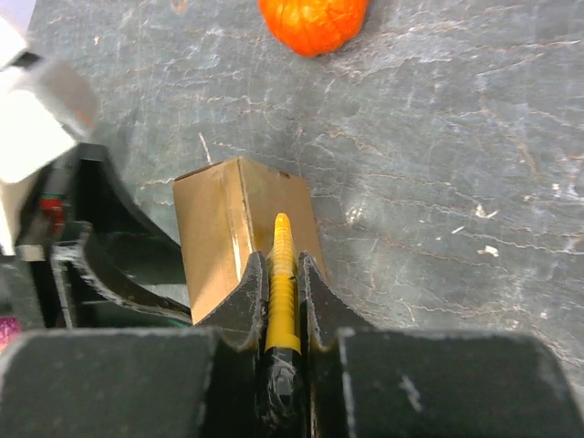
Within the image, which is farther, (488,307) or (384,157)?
(384,157)

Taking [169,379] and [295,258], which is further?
[295,258]

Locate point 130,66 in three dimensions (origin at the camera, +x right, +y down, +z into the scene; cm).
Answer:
(-17.0, -16.3, 37.5)

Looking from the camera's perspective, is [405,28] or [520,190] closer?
[520,190]

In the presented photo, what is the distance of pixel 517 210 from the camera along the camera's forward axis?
0.710 feet

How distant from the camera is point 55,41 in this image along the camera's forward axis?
43.9cm

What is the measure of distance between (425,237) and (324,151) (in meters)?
0.10

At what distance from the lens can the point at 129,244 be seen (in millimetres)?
231

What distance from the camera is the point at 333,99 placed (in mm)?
272

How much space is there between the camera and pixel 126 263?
240 millimetres

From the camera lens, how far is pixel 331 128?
27.2 centimetres

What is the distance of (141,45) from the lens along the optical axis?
0.37m

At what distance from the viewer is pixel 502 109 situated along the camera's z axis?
222mm

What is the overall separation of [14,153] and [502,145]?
0.25 metres

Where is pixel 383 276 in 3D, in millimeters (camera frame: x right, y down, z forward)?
(65, 40, 250)

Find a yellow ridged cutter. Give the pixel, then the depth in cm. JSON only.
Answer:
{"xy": [283, 274], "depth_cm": 12.5}

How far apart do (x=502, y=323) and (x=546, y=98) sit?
0.14 meters

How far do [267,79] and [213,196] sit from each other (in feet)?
0.47
